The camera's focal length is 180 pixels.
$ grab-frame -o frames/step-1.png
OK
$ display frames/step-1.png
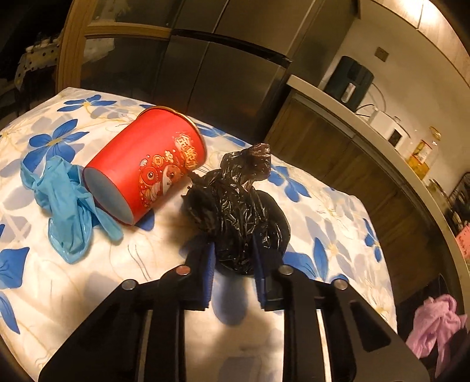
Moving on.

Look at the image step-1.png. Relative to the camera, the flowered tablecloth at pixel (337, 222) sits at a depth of 25.9 centimeters.
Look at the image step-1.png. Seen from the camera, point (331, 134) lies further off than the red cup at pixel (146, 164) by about 51.4 centimeters.
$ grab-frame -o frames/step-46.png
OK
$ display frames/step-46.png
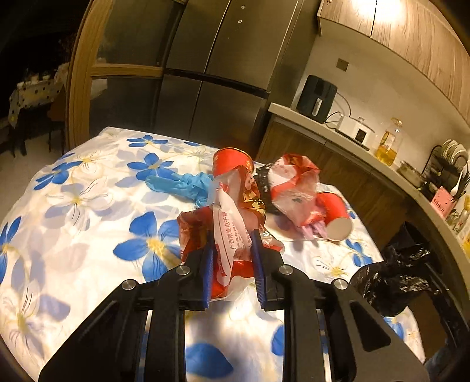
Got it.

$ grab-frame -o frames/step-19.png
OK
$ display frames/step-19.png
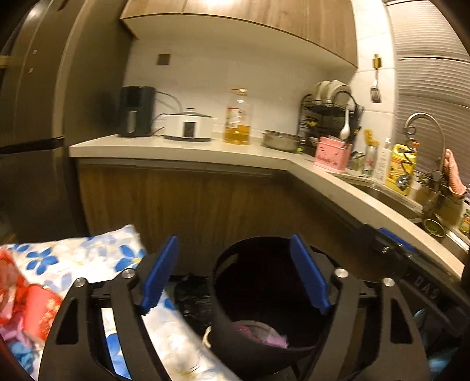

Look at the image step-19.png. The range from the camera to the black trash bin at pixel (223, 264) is 28.1 centimeters.
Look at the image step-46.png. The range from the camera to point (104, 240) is 15.4 centimeters.
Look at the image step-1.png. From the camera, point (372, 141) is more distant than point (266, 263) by 42.7 centimeters.
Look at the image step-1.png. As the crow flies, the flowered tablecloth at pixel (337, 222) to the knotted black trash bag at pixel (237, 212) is 22.5 centimeters.
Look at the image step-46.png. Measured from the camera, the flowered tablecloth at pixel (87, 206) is 17.6 centimeters away.
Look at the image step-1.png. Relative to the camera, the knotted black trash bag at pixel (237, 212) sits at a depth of 11.3 centimeters.
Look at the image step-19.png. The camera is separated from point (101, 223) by 70.2 centimeters.
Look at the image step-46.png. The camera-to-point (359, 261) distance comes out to 26.4 centimeters.
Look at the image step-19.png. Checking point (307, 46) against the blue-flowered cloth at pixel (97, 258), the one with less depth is the blue-flowered cloth at pixel (97, 258).
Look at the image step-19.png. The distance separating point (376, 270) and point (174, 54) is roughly 147.8 centimeters.
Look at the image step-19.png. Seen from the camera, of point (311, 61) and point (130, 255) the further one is point (311, 61).
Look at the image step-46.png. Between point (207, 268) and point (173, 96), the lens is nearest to point (207, 268).
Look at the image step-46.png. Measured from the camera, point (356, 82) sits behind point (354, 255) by 68.5 centimeters.
